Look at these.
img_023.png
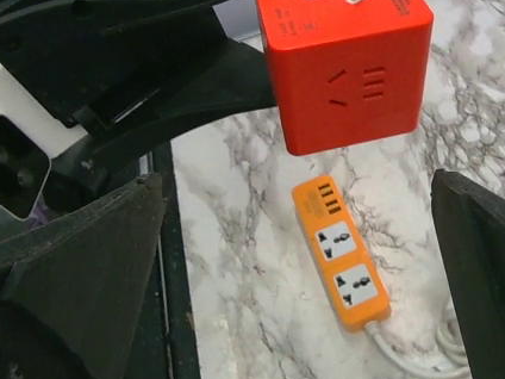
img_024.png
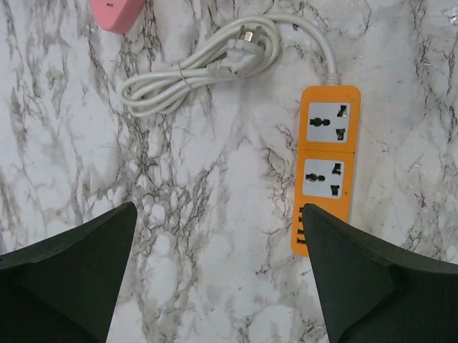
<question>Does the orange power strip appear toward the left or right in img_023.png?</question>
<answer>right</answer>
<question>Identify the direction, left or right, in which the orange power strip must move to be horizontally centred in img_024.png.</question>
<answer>left</answer>
